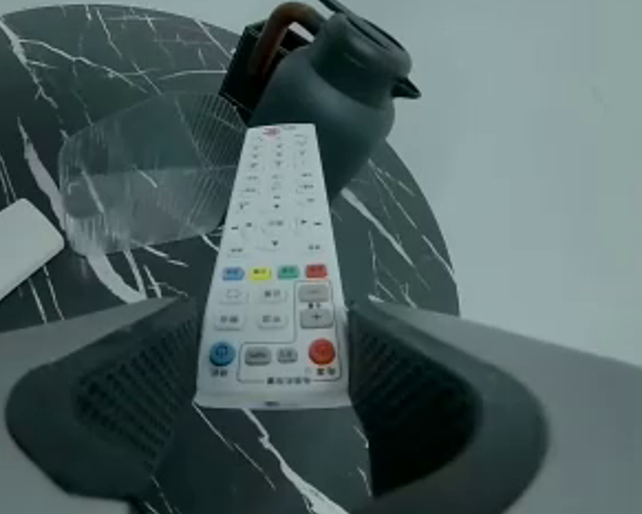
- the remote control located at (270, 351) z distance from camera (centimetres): 12.6
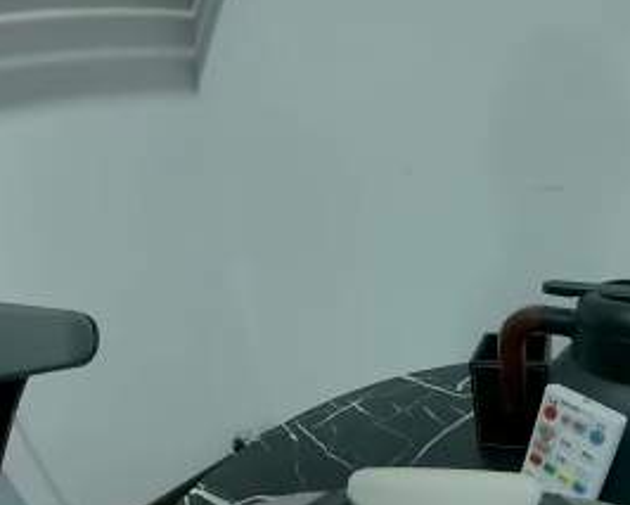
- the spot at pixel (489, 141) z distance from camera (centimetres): 56.7
